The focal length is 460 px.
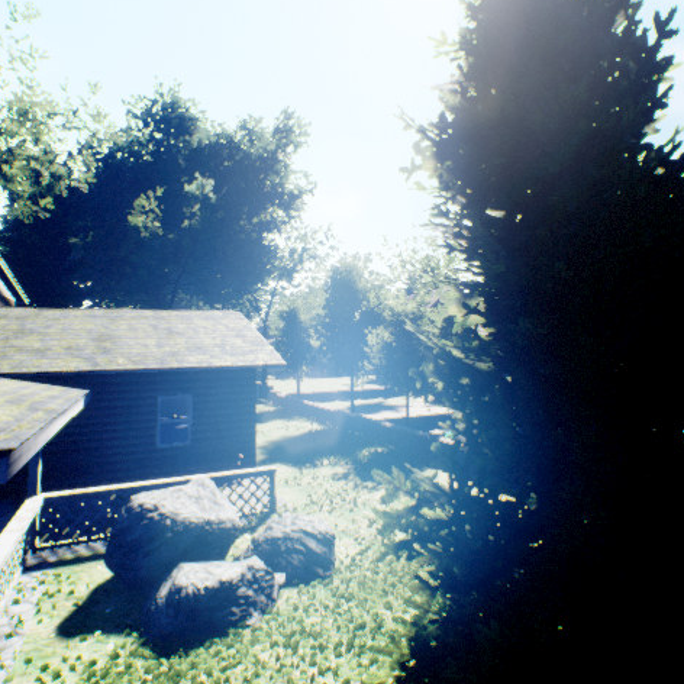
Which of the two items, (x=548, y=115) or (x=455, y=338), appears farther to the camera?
(x=455, y=338)

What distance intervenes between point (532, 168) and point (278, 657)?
681cm

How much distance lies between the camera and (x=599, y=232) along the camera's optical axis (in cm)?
479

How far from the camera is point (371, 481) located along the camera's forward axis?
14.1m

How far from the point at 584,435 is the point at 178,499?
6.82 metres

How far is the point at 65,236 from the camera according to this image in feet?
145

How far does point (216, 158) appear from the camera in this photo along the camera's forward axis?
53296 millimetres

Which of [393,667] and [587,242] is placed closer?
[587,242]

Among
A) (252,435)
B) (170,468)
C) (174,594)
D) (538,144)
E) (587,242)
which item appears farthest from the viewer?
(252,435)

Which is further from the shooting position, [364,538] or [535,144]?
[364,538]

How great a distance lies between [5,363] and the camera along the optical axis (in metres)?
12.3

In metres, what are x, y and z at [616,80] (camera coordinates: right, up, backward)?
(3.16, 3.02, -5.11)

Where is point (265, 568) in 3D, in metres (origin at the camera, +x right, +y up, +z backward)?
(-1.20, -3.54, -7.65)

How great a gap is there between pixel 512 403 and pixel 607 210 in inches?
86.4

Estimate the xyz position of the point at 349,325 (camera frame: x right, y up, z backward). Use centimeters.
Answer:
(41, 95, -2406)

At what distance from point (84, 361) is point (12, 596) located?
6.54 meters

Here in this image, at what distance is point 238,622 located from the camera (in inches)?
272

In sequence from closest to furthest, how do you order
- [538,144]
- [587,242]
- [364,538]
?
[587,242], [538,144], [364,538]

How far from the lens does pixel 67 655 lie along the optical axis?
6361mm

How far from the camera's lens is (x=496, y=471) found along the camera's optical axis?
4395mm

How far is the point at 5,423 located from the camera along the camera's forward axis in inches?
228

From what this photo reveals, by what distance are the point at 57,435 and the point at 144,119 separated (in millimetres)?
53599

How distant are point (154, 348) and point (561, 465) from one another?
12.8 m
